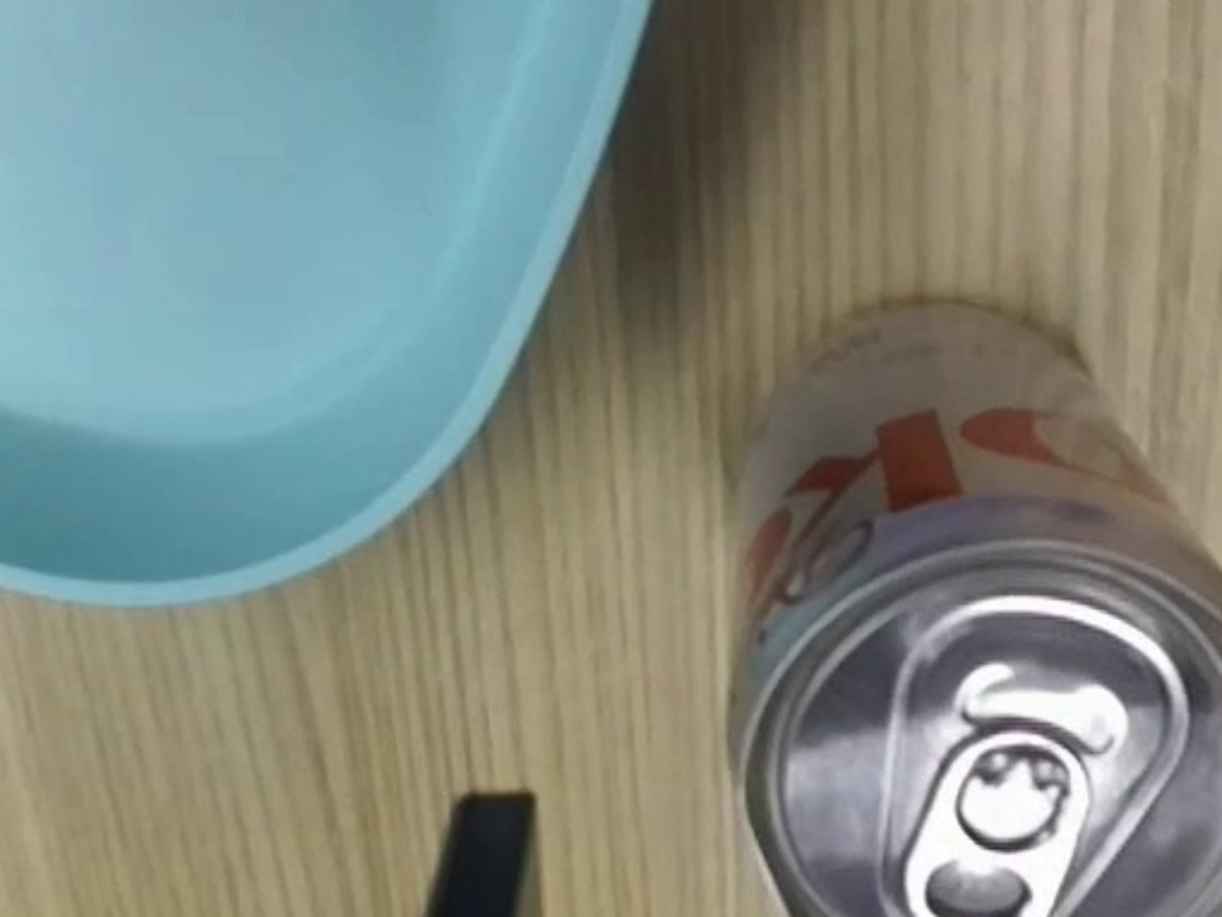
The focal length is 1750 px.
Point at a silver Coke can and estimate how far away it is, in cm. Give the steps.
Location: (1004, 690)
Opposite edges: (743, 786), (1205, 555)
Span in the image = sqrt((1205 - 743)**2 + (786 - 555)**2) = 517 px
Physical span ~ 4.9 cm
Distance = focal length * physical span / span in the image = 1750 * 4.9 / 517 = 16.6 cm
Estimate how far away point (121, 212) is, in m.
0.257
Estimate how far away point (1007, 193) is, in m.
0.251
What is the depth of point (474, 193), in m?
0.253
